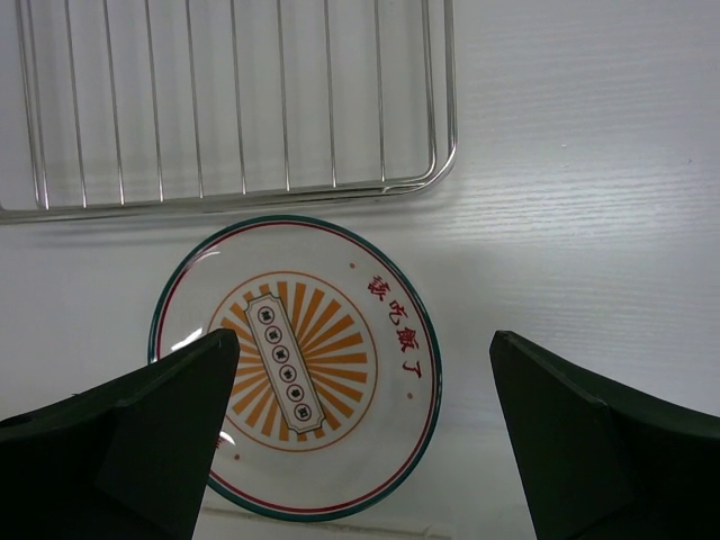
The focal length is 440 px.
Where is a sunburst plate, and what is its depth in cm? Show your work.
Pixel: (295, 366)
Endpoints: (235, 225), (368, 504)
Apparent size = sqrt((368 - 235)^2 + (504 - 225)^2) = 309 px
Actual size: about 19.5 cm
Distance from the camera = focal length * actual size / apparent size = 440 * 19.5 / 309 = 27.8 cm
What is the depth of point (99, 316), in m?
0.332
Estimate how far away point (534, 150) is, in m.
0.259
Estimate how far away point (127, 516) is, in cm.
8.2
